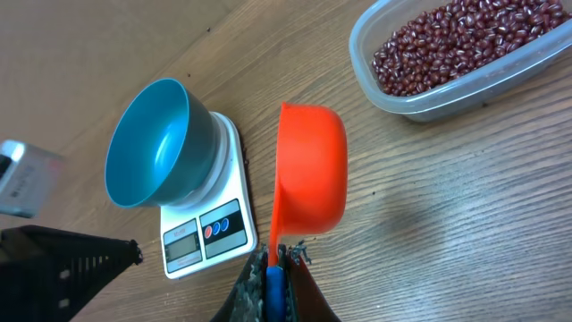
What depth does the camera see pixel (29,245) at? 180 millimeters
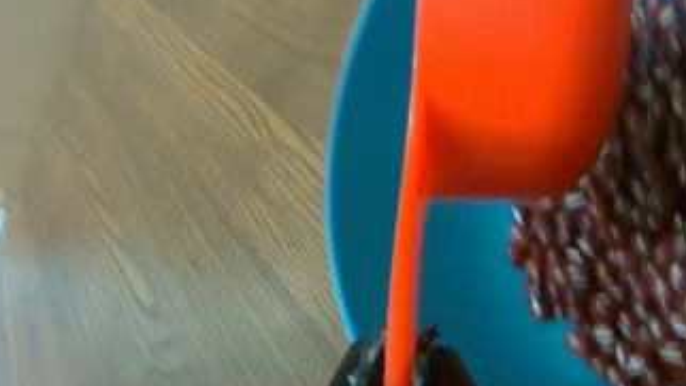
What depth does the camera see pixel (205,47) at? 535 millimeters
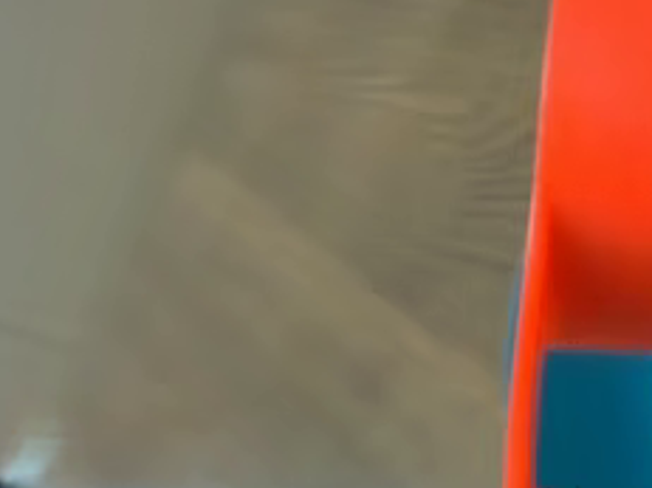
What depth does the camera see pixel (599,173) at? 94 millimeters
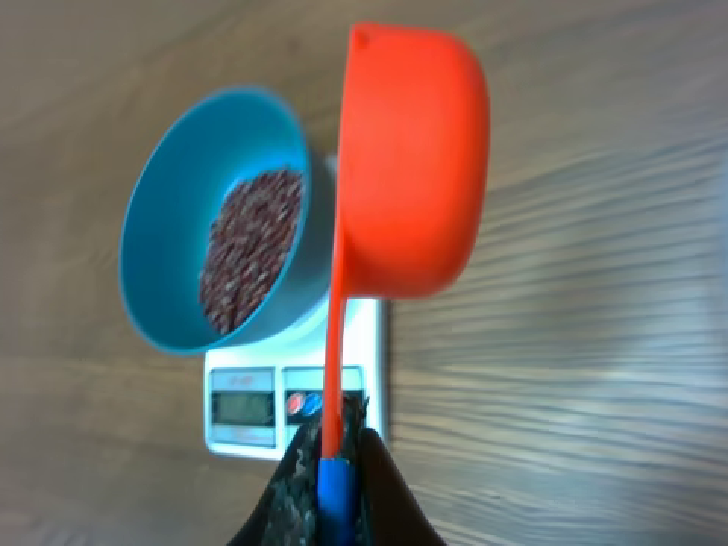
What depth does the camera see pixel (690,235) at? 252 millimeters
